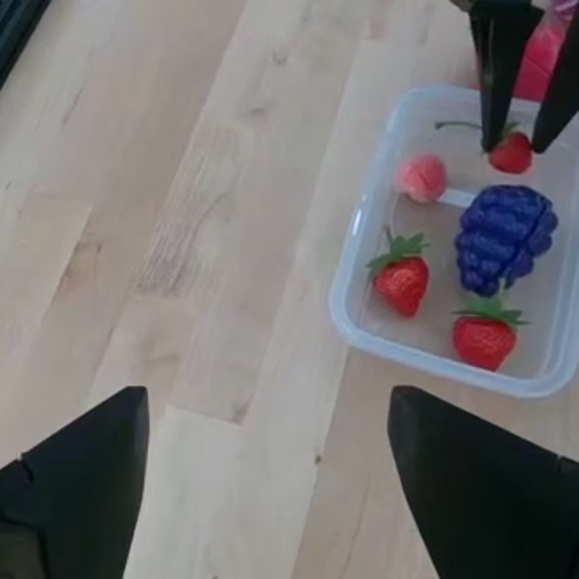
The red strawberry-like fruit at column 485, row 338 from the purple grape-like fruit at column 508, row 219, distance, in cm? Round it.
~7 centimeters.
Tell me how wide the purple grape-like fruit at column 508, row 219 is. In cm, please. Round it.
~6 centimeters.
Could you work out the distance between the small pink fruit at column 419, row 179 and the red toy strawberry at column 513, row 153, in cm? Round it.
~6 centimeters.
